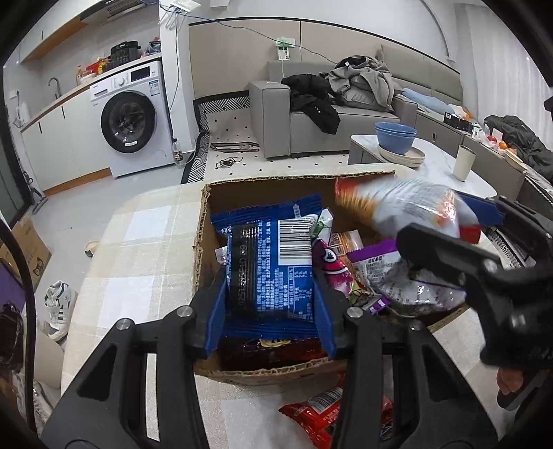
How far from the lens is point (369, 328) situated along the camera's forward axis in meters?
0.066

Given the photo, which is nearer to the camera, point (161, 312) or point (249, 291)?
point (249, 291)

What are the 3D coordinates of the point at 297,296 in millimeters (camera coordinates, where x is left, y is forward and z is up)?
(-12, 101, -38)

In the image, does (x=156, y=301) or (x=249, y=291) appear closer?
(x=249, y=291)

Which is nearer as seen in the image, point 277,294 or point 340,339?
point 340,339

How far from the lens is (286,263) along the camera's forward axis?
10.9cm

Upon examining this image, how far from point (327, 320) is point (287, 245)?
48mm

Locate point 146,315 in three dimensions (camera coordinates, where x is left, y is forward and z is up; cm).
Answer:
(18.1, 24.6, -13.8)

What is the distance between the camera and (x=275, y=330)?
10.4cm

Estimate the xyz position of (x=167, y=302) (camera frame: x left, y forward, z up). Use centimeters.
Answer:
(15.2, 26.7, -12.0)

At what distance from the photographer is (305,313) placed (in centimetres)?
9.7

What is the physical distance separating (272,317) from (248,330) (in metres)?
0.017

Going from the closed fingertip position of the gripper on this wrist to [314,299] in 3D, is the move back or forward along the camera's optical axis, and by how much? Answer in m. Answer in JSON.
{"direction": "back", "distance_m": 0.032}

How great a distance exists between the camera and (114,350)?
51 millimetres

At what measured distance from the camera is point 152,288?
283 mm

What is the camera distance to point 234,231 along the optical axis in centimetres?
12.1

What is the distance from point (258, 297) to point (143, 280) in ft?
0.934

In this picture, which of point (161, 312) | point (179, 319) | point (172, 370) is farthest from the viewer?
point (161, 312)

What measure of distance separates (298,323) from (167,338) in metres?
0.067

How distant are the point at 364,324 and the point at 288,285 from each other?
0.147ft

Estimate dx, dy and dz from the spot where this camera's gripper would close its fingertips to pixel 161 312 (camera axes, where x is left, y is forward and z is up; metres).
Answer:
(0.157, 0.123, -0.096)

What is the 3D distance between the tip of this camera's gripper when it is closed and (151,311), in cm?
23.4

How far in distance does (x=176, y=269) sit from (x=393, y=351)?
0.325m

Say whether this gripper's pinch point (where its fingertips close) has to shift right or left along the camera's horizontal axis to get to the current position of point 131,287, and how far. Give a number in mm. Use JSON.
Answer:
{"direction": "left", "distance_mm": 227}

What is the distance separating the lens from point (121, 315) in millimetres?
239

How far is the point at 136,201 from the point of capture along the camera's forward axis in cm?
47.3

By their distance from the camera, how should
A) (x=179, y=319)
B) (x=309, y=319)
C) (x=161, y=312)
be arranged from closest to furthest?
(x=179, y=319), (x=309, y=319), (x=161, y=312)
